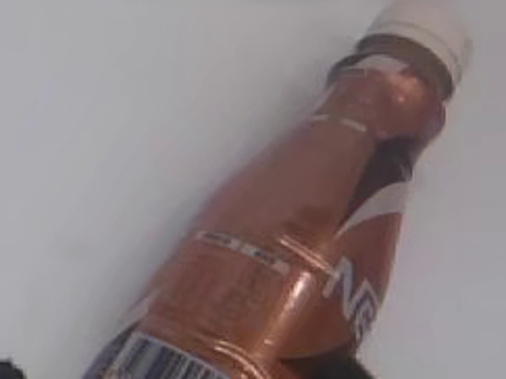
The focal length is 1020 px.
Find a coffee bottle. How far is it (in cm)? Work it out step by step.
Pixel: (280, 298)
Endpoints: (209, 198), (377, 310)
Size in the image = sqrt((377 - 209)^2 + (310 - 198)^2) = 202 px
Actual size: about 5.3 cm
Depth = focal length * actual size / size in the image = 1020 * 5.3 / 202 = 26.8 cm
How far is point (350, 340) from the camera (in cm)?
25.9
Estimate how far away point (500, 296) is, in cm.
32.1
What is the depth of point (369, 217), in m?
0.267
